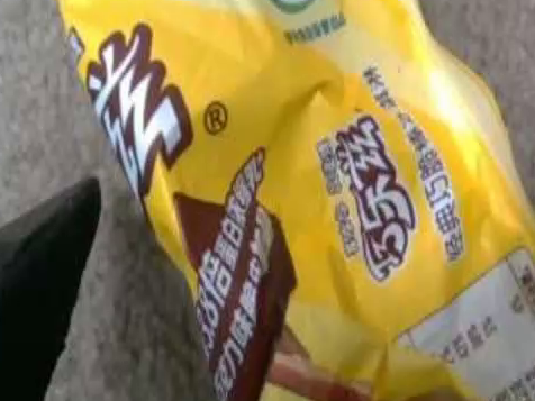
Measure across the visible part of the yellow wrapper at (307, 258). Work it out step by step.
Physical span ≈ 6.8 cm
Edges: (196, 315), (511, 156)
Span in the image = √((511 - 196)² + (315 - 156)²) = 353 px
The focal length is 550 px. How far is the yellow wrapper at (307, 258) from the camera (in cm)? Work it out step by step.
Depth = focal length · physical span / span in the image = 550 · 6.8 / 353 = 10.6 cm
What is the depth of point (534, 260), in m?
0.109
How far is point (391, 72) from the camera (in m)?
0.111
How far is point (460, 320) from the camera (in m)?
0.106
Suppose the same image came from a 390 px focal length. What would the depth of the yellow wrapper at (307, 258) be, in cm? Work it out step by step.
Depth = focal length · physical span / span in the image = 390 · 6.8 / 353 = 7.5 cm
